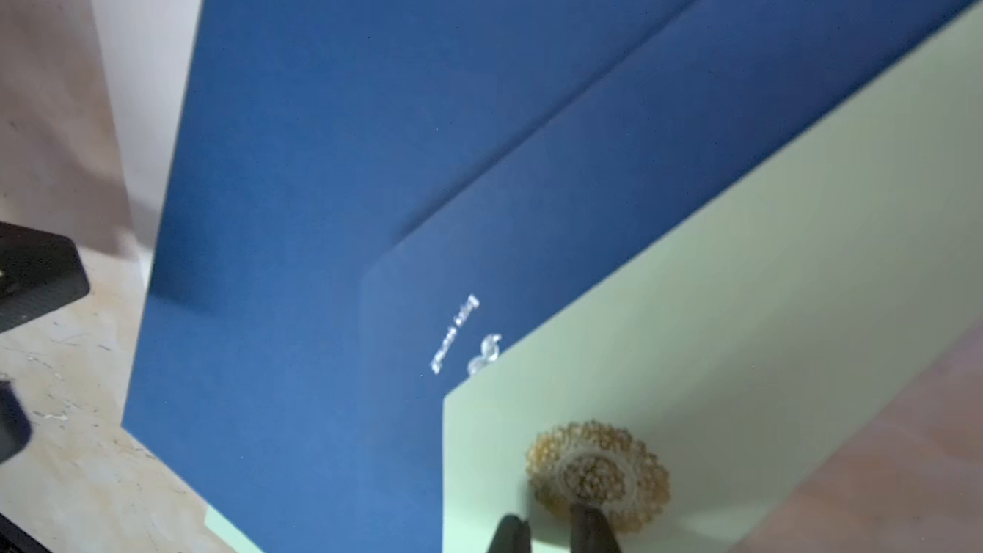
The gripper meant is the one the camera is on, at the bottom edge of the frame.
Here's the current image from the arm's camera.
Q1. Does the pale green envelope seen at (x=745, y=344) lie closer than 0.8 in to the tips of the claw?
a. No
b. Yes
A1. a. No

